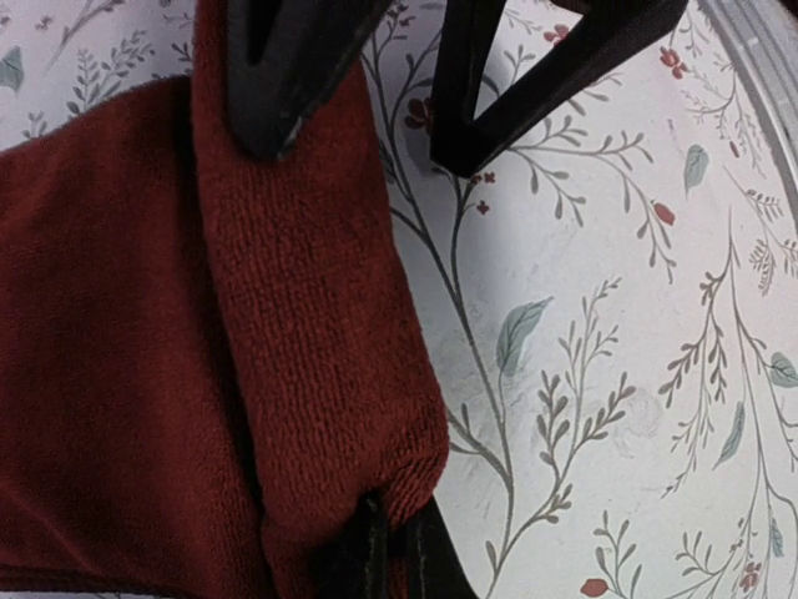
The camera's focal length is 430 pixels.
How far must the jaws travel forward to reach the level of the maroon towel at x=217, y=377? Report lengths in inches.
0.4 in
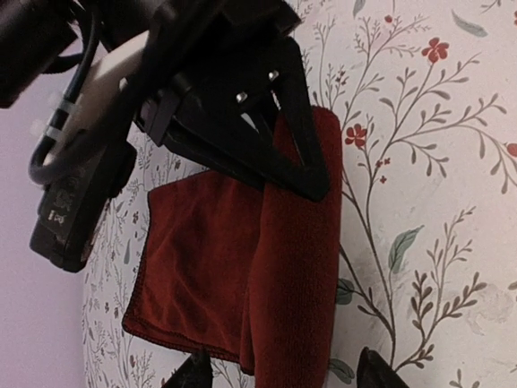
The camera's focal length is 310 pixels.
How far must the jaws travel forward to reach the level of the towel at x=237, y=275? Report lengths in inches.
3.8 in
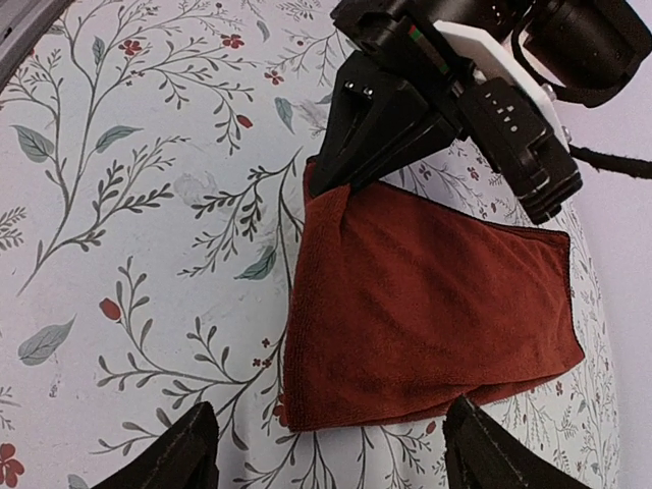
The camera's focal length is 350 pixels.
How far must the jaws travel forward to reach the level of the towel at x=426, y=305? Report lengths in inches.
4.1 in
